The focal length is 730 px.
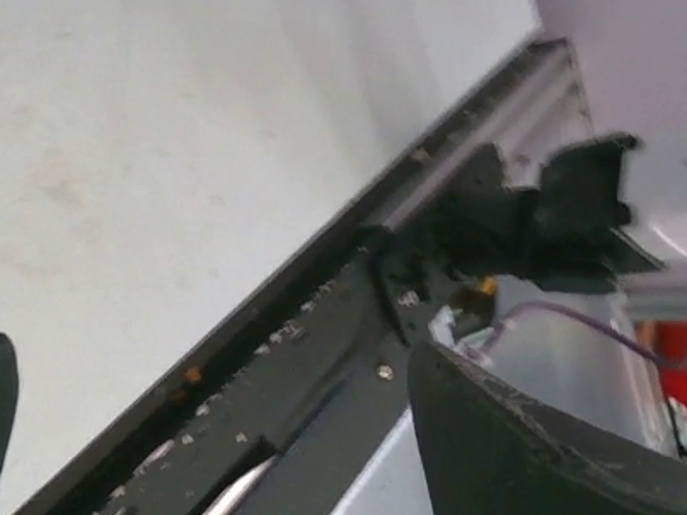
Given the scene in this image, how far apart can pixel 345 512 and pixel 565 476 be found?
0.404m

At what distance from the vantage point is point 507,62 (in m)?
0.684

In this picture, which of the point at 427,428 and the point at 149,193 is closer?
the point at 427,428

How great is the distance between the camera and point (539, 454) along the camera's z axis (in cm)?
9.4

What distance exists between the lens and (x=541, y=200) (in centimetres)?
50.6

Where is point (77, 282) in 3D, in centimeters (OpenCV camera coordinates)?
(-12.3, 1.1, 32.4)

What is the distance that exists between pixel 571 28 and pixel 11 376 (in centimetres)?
74.7

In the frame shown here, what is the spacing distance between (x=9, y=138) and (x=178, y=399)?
15.5 centimetres

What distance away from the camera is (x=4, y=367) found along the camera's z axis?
0.430ft

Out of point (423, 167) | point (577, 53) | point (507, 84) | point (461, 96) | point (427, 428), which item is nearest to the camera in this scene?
point (427, 428)

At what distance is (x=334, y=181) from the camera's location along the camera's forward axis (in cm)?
48.0

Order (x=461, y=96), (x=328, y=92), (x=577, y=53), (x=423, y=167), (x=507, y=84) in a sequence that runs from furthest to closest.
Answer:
(x=577, y=53) > (x=507, y=84) > (x=461, y=96) > (x=423, y=167) > (x=328, y=92)

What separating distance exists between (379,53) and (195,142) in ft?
0.625

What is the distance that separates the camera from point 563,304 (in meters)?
0.732

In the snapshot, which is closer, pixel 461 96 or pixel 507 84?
pixel 461 96

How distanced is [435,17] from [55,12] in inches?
13.42

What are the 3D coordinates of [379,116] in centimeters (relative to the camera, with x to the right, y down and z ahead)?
(2.2, -9.8, 52.2)

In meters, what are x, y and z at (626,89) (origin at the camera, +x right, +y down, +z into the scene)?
(0.275, -0.167, 0.785)

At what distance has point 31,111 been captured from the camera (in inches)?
12.16

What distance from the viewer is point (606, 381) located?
0.829 meters

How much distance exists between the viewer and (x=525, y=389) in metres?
0.680

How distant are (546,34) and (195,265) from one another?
544 mm
